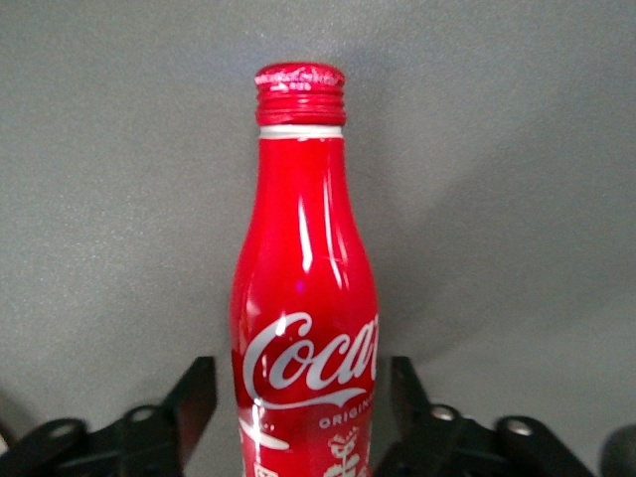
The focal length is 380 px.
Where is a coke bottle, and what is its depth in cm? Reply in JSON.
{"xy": [303, 307], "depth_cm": 10.8}
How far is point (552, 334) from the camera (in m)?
0.165
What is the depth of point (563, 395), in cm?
17.2
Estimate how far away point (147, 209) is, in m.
0.149
